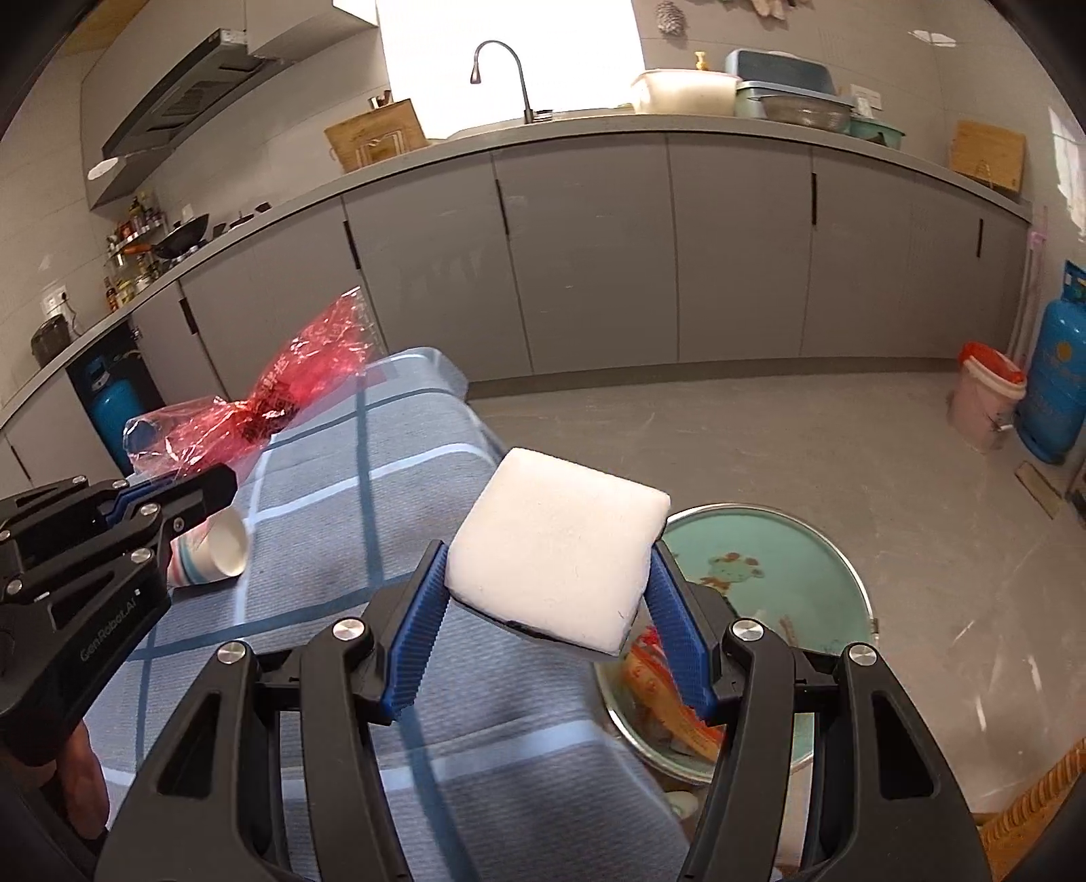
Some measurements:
1. Wider than 7 centimetres? I mean the white foam block. Reply YES or NO.
NO
